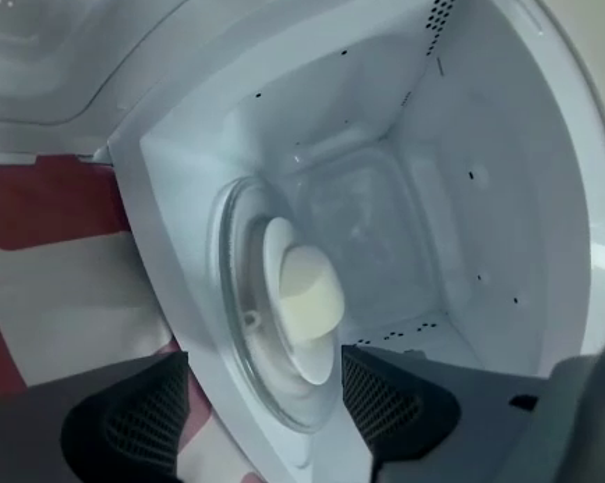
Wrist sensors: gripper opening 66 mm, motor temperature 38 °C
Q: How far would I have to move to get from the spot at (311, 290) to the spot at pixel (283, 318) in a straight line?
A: 2.9 cm
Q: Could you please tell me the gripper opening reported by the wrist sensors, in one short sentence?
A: The gripper opening is 66 mm.
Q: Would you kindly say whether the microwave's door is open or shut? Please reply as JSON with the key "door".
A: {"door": "open"}
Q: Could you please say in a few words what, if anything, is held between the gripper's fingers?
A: Nothing, the gripper is empty
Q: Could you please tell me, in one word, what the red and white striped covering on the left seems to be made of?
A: Fabric
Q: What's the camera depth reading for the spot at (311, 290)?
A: 15.3 cm
